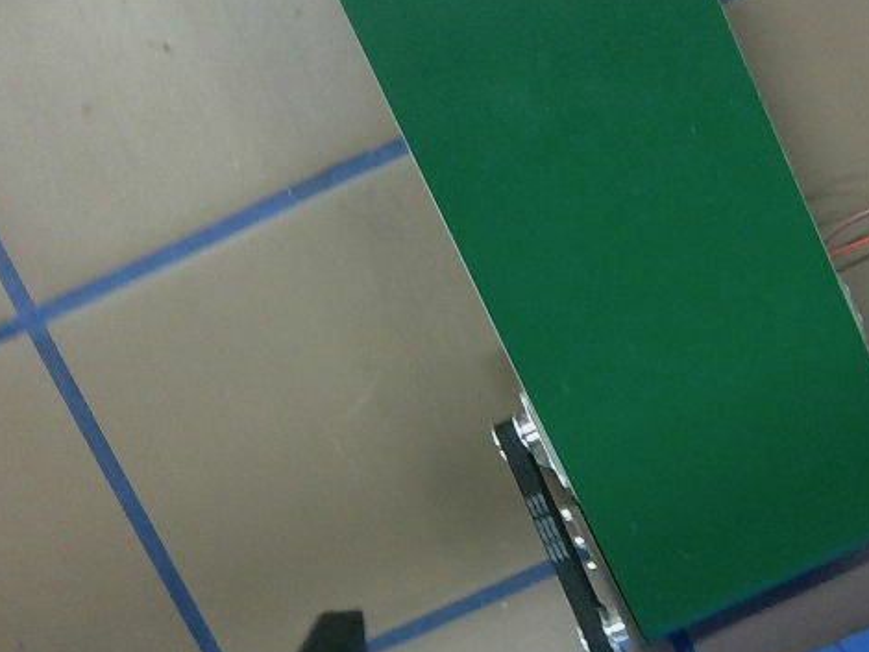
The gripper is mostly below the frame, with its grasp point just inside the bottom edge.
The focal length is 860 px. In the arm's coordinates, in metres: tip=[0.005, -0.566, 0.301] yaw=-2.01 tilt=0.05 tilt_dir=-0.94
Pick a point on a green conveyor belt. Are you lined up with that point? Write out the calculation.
Green conveyor belt: pixel (537, 13)
Spot straight below the gripper: (573, 410)
Gap right in the image ~ -0.012 m
Gap up in the image ~ 0.173 m
Image right, in the arm's axes = (cos(yaw), sin(yaw)) = (cos(-2.01), sin(-2.01)) = (-0.425, -0.905)
Image up, in the arm's axes = (-sin(yaw), cos(yaw)) = (0.905, -0.425)
Move = gap right * image right + gap up * image up = -0.012 * (-0.425, -0.905) + 0.173 * (0.905, -0.425) = (0.162, -0.063) m
Target = tip + move = (0.005, -0.566) + (0.162, -0.063) = (0.167, -0.629) m
Distance to move = sqrt(0.162**2 + (-0.063)**2) = 0.174 m
Lined up (within 0.02 m)? 0.174 >= 0.02, so no
